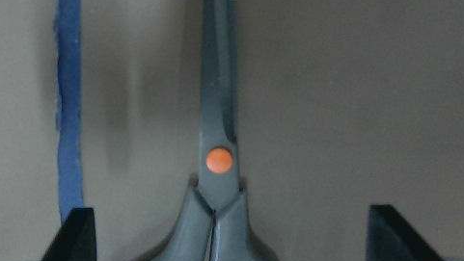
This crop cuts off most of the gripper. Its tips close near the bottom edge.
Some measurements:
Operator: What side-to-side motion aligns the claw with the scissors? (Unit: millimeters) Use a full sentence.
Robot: The left/right gap between the gripper fingers and the scissors measures 4 mm left.
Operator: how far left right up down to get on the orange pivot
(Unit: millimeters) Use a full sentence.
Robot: Lining the jaws up with the orange pivot requires a translation of 2 mm left and 29 mm up.
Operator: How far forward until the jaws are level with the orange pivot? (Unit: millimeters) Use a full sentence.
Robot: Depth-wise, along the approach, the orange pivot lies in front of the fingers by 13 mm.
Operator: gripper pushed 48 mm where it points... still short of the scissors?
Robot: no
